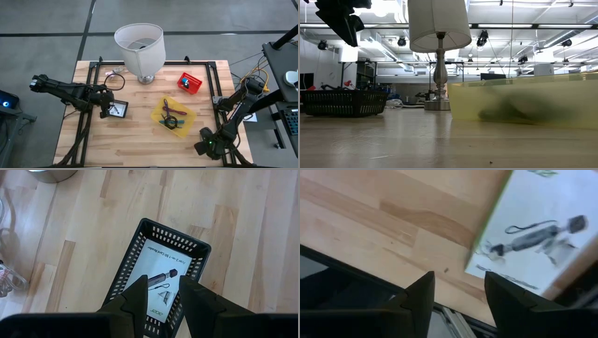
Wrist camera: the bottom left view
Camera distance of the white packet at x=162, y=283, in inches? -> 9.7 in.
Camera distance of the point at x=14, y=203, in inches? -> 11.7 in.
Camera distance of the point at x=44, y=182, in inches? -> 11.7 in.
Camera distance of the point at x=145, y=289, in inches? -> 3.3 in.
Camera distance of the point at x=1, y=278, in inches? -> 9.8 in.
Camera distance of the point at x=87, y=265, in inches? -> 11.0 in.
